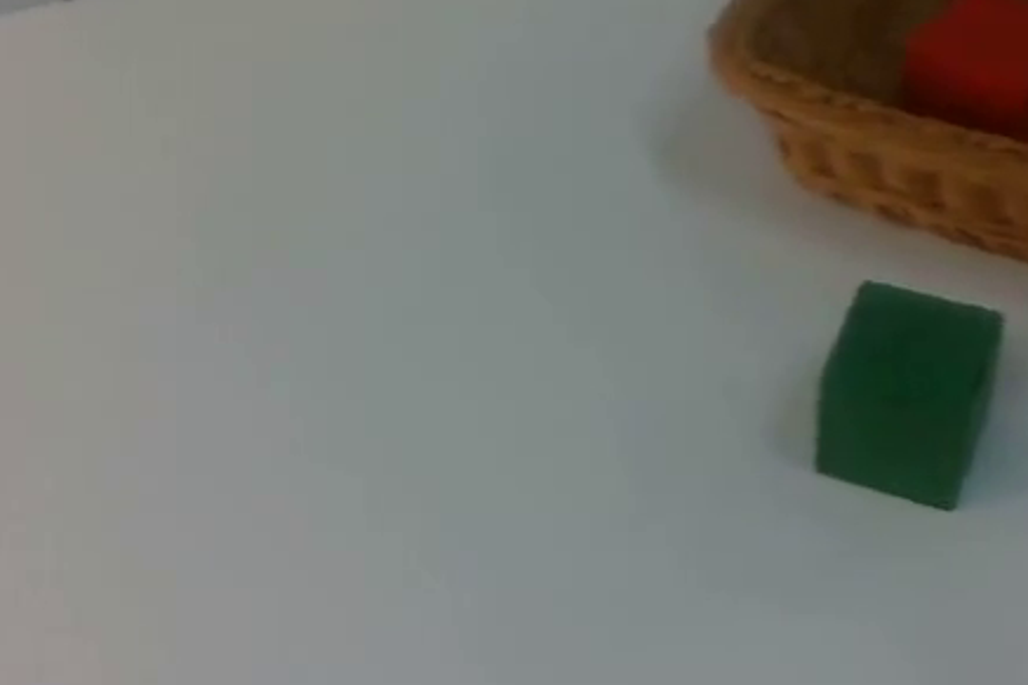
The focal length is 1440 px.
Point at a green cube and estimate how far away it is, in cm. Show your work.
Position in the image: (911, 391)
Edge pixels: (880, 489), (929, 295)
Size in the image = √((929 - 880)² + (489 - 295)²) = 200 px
True size ≈ 6.6 cm
Distance = focal length × true size / size in the image = 1440 × 6.6 / 200 = 47.5 cm
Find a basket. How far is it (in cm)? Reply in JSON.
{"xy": [1012, 215], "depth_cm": 52.5}
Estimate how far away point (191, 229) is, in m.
0.60
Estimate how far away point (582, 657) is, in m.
0.46
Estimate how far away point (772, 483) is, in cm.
49.4
